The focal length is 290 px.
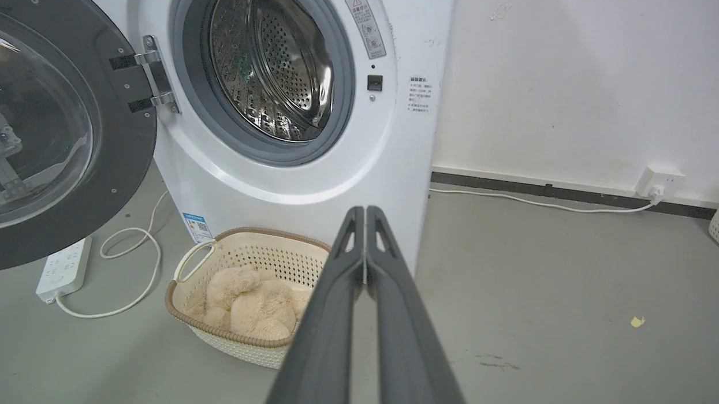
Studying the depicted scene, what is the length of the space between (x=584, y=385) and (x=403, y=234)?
434 millimetres

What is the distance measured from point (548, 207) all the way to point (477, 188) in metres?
0.23

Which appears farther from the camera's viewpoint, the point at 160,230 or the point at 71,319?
the point at 160,230

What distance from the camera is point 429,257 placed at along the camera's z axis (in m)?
0.78

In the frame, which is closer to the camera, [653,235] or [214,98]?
[214,98]

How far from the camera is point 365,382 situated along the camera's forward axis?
52.6 cm

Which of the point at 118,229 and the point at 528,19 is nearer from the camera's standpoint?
the point at 528,19

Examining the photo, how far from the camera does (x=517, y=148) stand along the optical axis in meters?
0.91

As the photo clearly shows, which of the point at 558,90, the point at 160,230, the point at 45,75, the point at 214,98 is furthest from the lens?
the point at 160,230

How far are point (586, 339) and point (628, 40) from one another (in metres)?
0.72

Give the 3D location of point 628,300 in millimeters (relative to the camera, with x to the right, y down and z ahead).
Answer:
(626, 231, 642)

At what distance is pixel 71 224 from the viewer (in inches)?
18.76

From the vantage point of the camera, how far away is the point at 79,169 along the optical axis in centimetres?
44.9

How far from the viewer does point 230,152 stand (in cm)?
57.7

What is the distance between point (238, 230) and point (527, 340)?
2.181 ft

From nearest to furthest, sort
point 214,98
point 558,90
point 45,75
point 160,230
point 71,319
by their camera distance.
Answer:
point 45,75 → point 214,98 → point 71,319 → point 558,90 → point 160,230

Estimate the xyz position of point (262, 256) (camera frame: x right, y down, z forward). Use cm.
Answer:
(-23.0, 12.8, 67.2)

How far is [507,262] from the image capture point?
75.6 centimetres

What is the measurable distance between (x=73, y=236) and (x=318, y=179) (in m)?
0.45

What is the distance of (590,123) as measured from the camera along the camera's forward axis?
0.81m

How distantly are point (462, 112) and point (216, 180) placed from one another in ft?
2.41

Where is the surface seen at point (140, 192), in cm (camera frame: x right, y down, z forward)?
(-84.8, -3.7, 107.6)

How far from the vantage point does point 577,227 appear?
85.4cm
